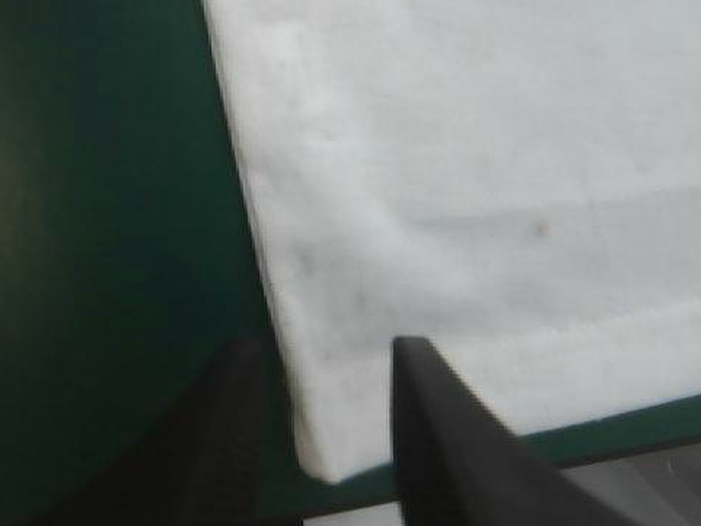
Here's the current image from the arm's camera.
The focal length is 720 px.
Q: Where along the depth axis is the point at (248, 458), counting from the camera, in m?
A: Roughly 0.107 m.
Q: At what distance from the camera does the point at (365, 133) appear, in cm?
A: Looks like 15.8 cm.
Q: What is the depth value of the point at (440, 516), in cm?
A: The point at (440, 516) sits about 8.6 cm away.
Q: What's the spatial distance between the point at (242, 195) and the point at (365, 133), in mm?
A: I get 31 mm.
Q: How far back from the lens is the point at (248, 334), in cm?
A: It's about 16.6 cm away.
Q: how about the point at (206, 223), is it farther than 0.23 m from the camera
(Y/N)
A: N
